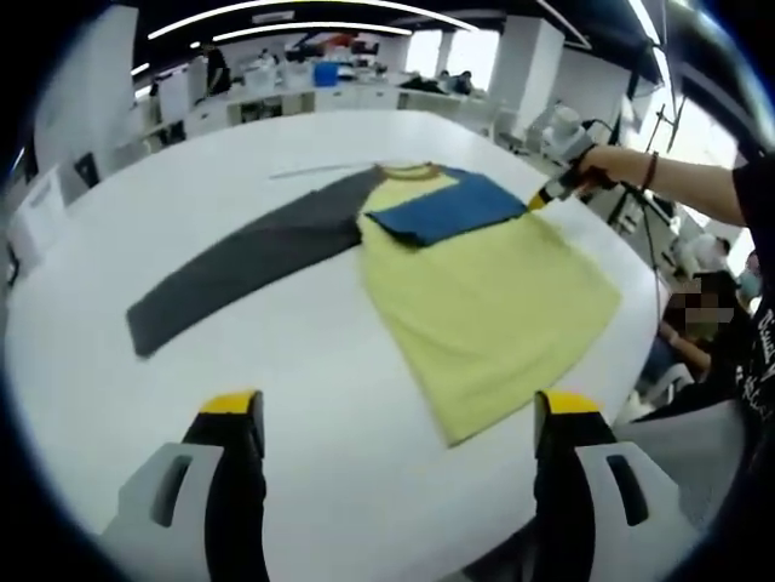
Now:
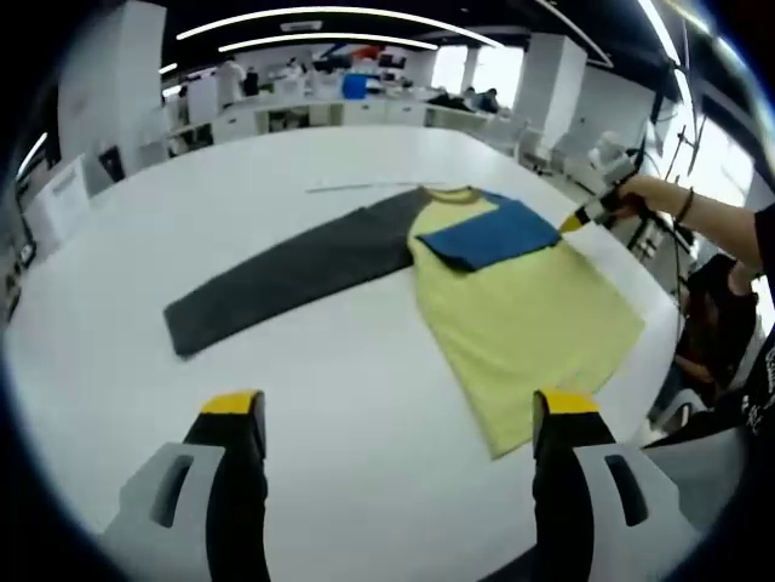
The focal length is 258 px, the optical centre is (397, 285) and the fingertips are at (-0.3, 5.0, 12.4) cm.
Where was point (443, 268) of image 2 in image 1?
[393, 244]
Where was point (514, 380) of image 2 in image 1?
[470, 362]
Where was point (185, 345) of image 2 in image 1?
[144, 344]
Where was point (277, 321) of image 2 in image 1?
[228, 311]
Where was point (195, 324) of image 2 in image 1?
[154, 322]
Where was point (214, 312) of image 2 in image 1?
[171, 308]
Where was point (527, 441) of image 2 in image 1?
[486, 429]
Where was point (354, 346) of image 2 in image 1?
[299, 329]
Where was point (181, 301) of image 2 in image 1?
[141, 301]
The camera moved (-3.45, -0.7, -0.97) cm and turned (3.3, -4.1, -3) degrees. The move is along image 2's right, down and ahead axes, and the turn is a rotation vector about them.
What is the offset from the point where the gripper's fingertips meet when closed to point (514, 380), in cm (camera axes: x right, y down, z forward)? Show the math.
Same point in image 1: (470, 362)
Lens distortion: too large to triangulate
Depth ≈ 21.2 cm
Right of the camera ≈ 10.9 cm
Down from the camera ≈ 8.8 cm
From the fingertips = (right, down, depth) - fingertips = (10.9, 8.8, 21.2) - (-0.3, 5.0, 12.4) = (11.2, 3.8, 8.8) cm
Would the fingertips close on that exact spot? no
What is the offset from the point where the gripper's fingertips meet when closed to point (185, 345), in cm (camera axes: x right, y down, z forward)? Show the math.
Same point in image 1: (144, 344)
Lens distortion: too large to triangulate
Depth ≈ 18.8 cm
Right of the camera ≈ -21.3 cm
Down from the camera ≈ 5.9 cm
From the fingertips = (right, down, depth) - fingertips = (-21.3, 5.9, 18.8) - (-0.3, 5.0, 12.4) = (-21.0, 0.9, 6.4) cm
Would the fingertips close on that exact spot? no
